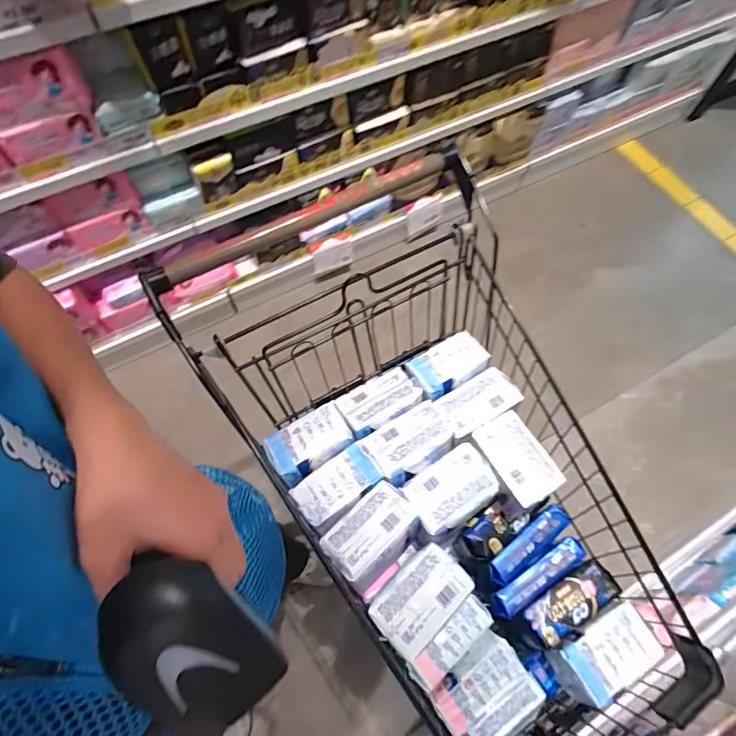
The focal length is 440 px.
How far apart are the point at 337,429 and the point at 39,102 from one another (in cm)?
85.5

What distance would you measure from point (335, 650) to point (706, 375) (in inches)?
60.33

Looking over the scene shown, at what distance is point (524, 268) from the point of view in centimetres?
207.7

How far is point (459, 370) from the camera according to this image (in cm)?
71.0

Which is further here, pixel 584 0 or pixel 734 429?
pixel 734 429

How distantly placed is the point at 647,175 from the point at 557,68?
787mm

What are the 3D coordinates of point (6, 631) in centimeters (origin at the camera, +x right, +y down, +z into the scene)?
(-17.7, 12.9, 21.6)

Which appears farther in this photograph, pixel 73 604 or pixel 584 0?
pixel 584 0

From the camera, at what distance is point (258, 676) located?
241 mm

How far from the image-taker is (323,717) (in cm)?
112.0

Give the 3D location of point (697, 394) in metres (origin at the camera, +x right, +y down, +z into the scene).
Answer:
(1.158, 0.093, 1.544)

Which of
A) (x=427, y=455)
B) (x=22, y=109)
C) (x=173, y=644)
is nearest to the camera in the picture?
(x=173, y=644)

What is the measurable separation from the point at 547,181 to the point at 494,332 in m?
1.662

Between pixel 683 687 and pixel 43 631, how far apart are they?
675 millimetres

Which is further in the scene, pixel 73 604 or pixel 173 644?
pixel 73 604

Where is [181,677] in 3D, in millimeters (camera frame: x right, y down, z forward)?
(-94, 156, 222)

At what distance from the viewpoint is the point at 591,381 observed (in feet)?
5.278

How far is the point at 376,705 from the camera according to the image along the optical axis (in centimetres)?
112.0

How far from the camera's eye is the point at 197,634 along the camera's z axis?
0.224 m

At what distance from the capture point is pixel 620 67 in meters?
1.726

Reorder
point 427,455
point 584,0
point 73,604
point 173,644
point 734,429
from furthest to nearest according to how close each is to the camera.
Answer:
point 734,429
point 584,0
point 427,455
point 73,604
point 173,644

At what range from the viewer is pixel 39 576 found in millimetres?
229

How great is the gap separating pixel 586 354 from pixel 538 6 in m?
1.136
